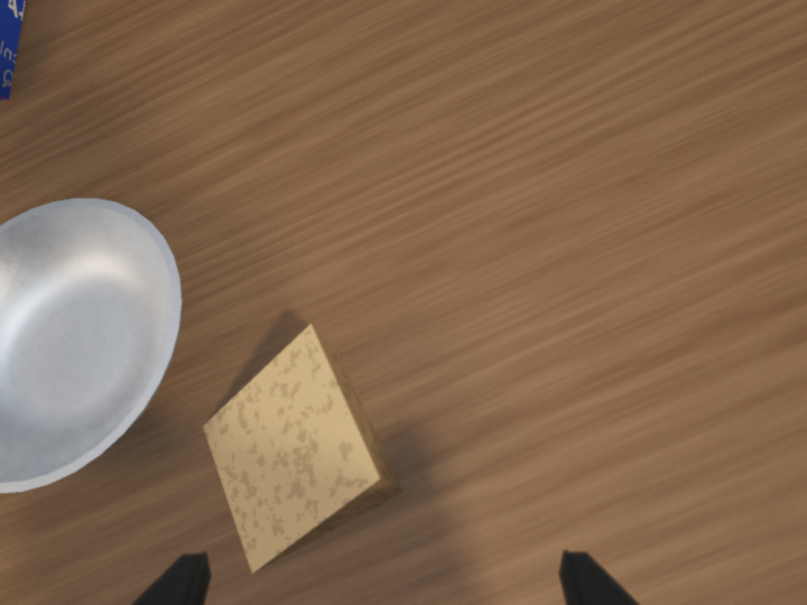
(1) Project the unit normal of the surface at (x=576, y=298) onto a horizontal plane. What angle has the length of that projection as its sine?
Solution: 0 degrees
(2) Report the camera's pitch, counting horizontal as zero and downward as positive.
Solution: 64 degrees
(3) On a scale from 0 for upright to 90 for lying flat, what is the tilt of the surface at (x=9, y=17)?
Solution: 0 degrees
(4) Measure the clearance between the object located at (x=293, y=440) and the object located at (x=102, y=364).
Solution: 1.8 cm
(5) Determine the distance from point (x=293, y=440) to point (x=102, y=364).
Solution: 8.2 cm
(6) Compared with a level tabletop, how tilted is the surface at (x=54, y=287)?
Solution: 19 degrees
